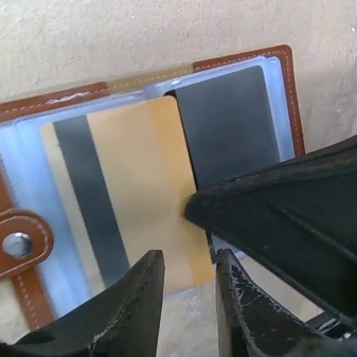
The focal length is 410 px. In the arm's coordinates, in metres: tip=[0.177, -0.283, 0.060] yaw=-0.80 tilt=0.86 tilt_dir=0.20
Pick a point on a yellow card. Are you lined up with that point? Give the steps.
Yellow card: at (139, 169)
Going straight down, the gripper lands at: (144, 235)
Offset right in the picture ≈ -0.003 m
Offset up in the picture ≈ 0.029 m
Picture right, in the arm's axes = (cos(yaw), sin(yaw)) = (cos(-0.80), sin(-0.80)) = (0.697, -0.717)
Picture up, in the arm's axes = (-sin(yaw), cos(yaw)) = (0.717, 0.697)
Move = offset right * picture right + offset up * picture up = -0.003 * (0.697, -0.717) + 0.029 * (0.717, 0.697) = (0.019, 0.022) m
New position = tip + move = (0.177, -0.283) + (0.019, 0.022) = (0.196, -0.261) m
Length of the move = sqrt(0.019^2 + 0.022^2) = 0.029 m
Lined up (within 0.02 m)? 0.029 >= 0.02, so no
